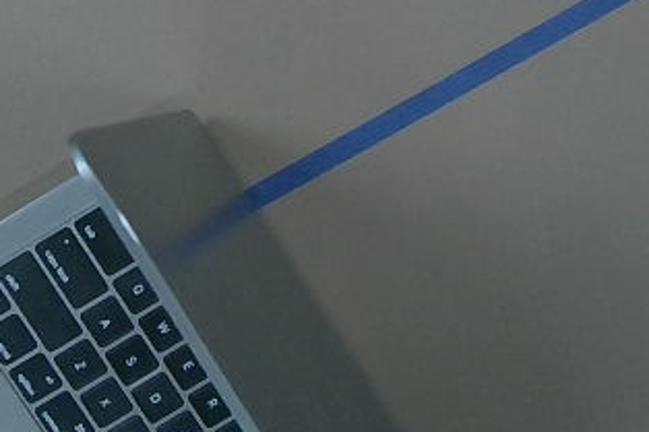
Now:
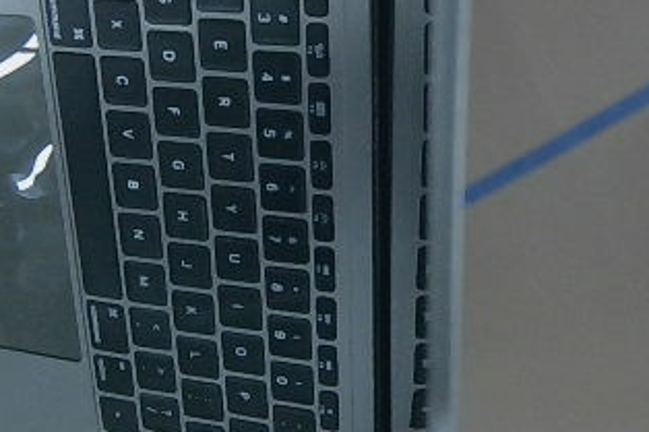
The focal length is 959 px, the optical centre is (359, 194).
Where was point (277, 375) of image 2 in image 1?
out of view
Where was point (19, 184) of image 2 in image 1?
out of view
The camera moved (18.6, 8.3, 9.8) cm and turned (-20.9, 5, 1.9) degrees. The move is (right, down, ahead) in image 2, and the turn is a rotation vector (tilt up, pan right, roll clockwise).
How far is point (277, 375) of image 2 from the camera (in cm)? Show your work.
Same point in image 1: out of view, so can't triangulate
Depth by eye: about 34.3 cm
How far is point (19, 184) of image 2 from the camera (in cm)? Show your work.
Same point in image 1: out of view, so can't triangulate
Depth by eye: about 34.1 cm
